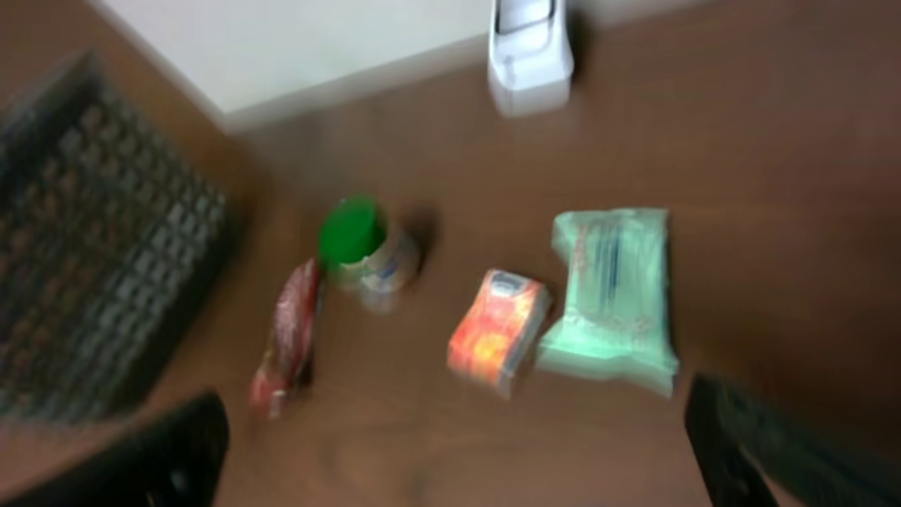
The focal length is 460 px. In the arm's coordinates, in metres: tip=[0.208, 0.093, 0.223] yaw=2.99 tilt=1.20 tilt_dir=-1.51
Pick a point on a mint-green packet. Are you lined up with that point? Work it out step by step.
Mint-green packet: pixel (606, 342)
Spot straight below the gripper: below the picture
Gap right in the picture ≈ 0.012 m
Gap up in the picture ≈ 0.115 m
Picture right, in the arm's axes = (cos(yaw), sin(yaw)) = (cos(2.99), sin(2.99)) = (-0.989, 0.151)
Picture up, in the arm's axes = (-sin(yaw), cos(yaw)) = (-0.151, -0.989)
Move = gap right × picture right + gap up × picture up = 0.012 × (-0.989, 0.151) + 0.115 × (-0.151, -0.989) = (-0.029, -0.112) m
Goal = tip + move = (0.208, 0.093) + (-0.029, -0.112) = (0.179, -0.019) m
Length of the move = √((-0.029)² + (-0.112)²) = 0.116 m
Lined up (within 0.02 m)? 0.116 ≥ 0.02, so no
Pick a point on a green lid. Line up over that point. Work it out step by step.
Green lid: pixel (352, 234)
Spot straight below the gripper: below the picture
Gap right in the picture ≈ -0.170 m
Gap up in the picture ≈ 0.240 m
Picture right, in the arm's axes = (cos(yaw), sin(yaw)) = (cos(2.99), sin(2.99)) = (-0.989, 0.151)
Picture up, in the arm's axes = (-sin(yaw), cos(yaw)) = (-0.151, -0.989)
Move = gap right × picture right + gap up × picture up = -0.170 × (-0.989, 0.151) + 0.240 × (-0.151, -0.989) = (0.132, -0.263) m
Goal = tip + move = (0.208, 0.093) + (0.132, -0.263) = (0.340, -0.170) m
Length of the move = √(0.132² + (-0.263)²) = 0.294 m
Lined up already (within 0.02 m)? 0.294 ≥ 0.02, so no
